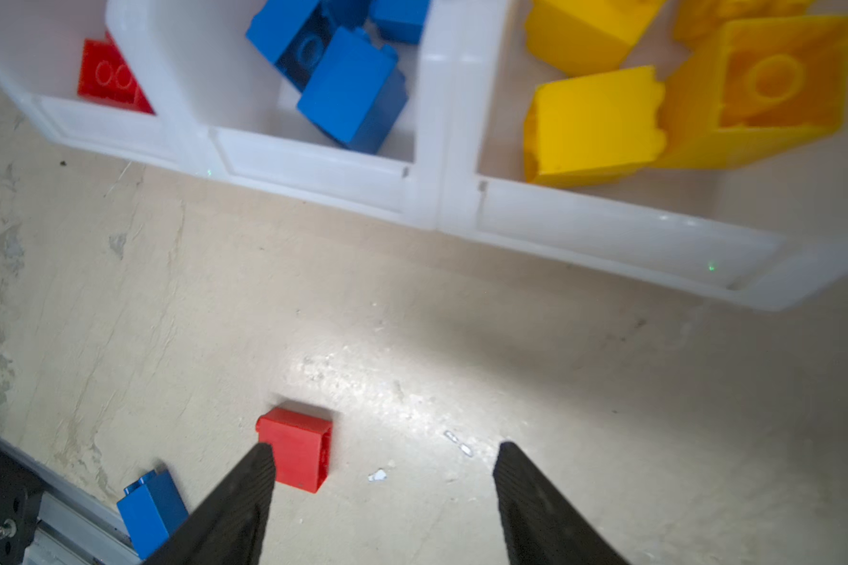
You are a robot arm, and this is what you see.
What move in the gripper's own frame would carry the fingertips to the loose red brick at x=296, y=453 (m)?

Left by 0.047 m, down by 0.070 m, forward by 0.056 m

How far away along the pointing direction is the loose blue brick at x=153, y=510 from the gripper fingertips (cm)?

About 5.9 cm

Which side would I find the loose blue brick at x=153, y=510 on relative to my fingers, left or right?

Left

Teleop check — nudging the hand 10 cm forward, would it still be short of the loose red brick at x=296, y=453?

No

